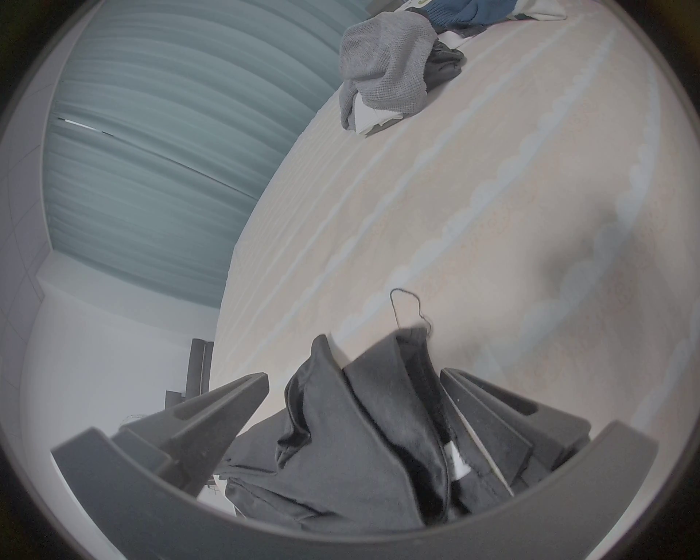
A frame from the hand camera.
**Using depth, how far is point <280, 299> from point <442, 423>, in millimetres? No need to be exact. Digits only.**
273

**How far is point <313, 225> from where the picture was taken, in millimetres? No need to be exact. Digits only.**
286

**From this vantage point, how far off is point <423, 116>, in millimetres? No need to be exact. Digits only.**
170

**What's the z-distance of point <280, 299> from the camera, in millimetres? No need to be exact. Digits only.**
295

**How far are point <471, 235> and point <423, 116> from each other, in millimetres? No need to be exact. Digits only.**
177

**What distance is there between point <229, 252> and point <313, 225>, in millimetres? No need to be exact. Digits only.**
1775

